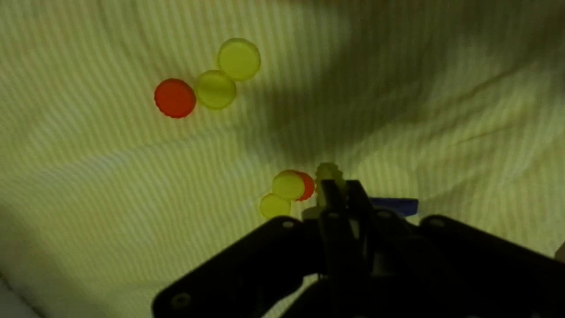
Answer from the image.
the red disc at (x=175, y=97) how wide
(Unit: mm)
33 millimetres
